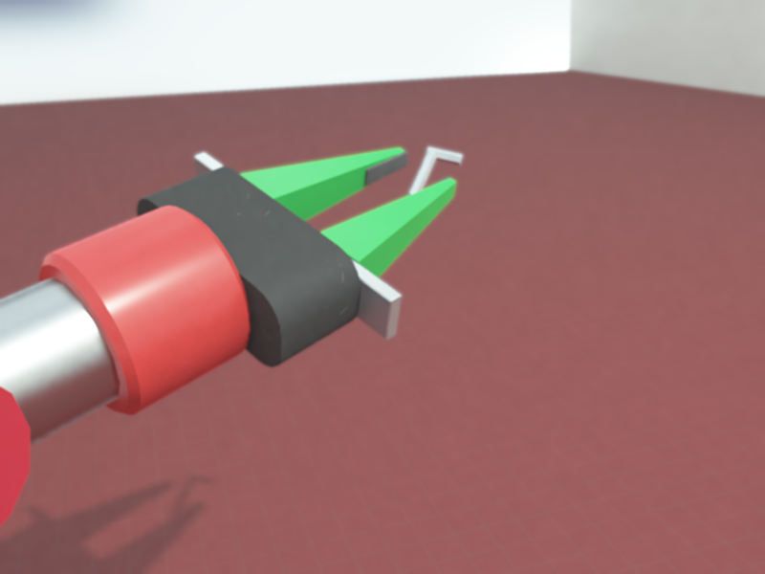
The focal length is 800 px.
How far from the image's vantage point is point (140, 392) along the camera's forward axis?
0.273 m

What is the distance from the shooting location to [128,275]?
26.9cm

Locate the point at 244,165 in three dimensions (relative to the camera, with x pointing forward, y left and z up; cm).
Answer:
(215.0, 37.0, 32.7)

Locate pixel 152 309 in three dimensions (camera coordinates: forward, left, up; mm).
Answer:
(269, 77, -8)

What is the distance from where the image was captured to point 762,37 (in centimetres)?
314.9

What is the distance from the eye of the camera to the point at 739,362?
93.4 centimetres

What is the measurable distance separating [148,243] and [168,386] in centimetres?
5.1

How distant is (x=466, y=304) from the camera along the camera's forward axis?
1.133 meters

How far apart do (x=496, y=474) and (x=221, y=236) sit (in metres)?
0.492

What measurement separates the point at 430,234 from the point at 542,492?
32.13 inches

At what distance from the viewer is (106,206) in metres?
1.754

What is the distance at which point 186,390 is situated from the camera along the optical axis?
90.6 cm

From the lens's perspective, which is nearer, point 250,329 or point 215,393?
point 250,329

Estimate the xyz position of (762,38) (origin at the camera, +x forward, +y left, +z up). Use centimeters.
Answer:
(315.0, -149.2, 97.4)

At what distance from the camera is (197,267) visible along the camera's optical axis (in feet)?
0.922

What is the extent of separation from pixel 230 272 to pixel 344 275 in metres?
0.043

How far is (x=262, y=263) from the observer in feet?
0.976

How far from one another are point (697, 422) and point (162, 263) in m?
0.676

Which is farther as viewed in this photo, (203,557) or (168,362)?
(203,557)

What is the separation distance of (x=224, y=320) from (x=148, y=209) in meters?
0.069

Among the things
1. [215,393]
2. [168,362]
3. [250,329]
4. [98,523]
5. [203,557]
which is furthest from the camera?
[215,393]

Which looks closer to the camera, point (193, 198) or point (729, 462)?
point (193, 198)

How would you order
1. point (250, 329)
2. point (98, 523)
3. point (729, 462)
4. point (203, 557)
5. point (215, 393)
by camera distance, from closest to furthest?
1. point (250, 329)
2. point (203, 557)
3. point (98, 523)
4. point (729, 462)
5. point (215, 393)
